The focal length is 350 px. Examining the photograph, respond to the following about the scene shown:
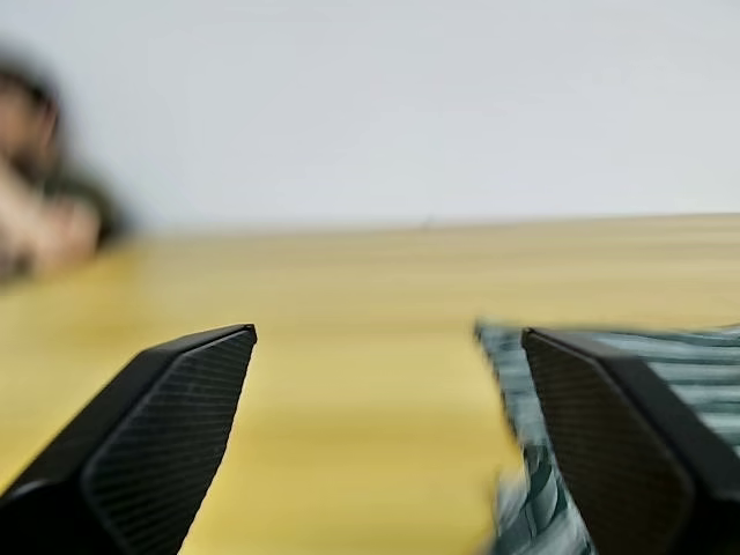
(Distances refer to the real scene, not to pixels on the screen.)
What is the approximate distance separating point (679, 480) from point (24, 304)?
2.061ft

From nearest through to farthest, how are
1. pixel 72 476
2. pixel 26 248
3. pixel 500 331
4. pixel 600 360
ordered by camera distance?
pixel 72 476, pixel 600 360, pixel 500 331, pixel 26 248

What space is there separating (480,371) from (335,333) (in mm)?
155

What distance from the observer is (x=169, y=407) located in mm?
64

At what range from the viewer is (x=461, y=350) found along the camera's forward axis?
0.360m

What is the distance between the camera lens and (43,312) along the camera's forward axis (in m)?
0.422

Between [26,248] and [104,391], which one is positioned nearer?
[104,391]

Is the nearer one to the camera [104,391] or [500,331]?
[104,391]

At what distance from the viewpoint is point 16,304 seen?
44.1cm

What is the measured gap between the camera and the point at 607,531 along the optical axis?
6.0cm

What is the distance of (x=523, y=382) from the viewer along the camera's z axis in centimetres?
31.8

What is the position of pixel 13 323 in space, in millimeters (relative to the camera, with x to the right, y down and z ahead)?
(-416, 26, 396)

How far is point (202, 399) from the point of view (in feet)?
0.243

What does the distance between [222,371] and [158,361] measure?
0.018 m

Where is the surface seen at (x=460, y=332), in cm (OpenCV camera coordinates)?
(9.5, 3.6, 39.3)

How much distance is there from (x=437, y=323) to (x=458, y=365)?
0.082 metres

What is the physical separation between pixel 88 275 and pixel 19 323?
156 mm

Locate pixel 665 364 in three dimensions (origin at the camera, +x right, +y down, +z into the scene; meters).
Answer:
(0.280, 0.062, 0.340)

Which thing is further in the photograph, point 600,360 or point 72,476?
point 600,360

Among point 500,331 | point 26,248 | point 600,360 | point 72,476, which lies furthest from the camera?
point 26,248

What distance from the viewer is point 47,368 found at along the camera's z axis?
12.68 inches

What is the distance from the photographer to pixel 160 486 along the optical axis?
0.061 metres

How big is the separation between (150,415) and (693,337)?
20.22 inches
